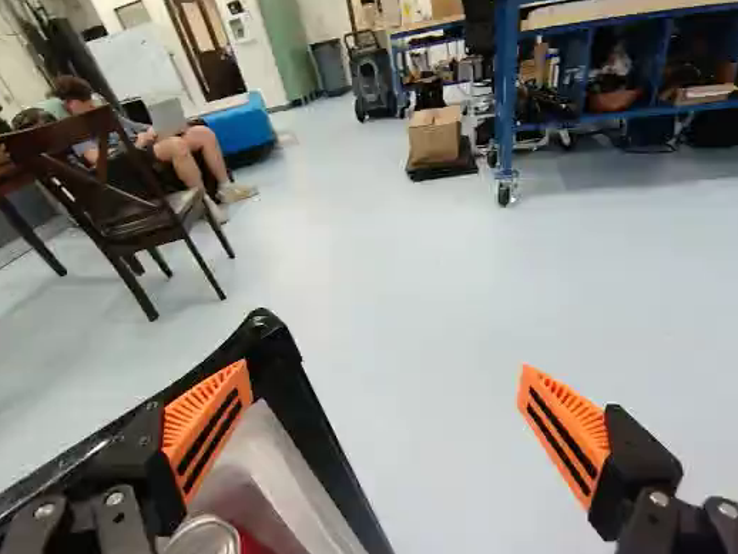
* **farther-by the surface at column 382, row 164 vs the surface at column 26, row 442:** 6 ft
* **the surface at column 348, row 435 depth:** 3 ft
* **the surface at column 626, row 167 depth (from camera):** 7 ft
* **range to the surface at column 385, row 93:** 14 ft
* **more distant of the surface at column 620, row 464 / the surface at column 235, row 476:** the surface at column 235, row 476
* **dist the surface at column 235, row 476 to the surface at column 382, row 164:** 10 ft
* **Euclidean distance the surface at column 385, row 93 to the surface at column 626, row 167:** 10 ft
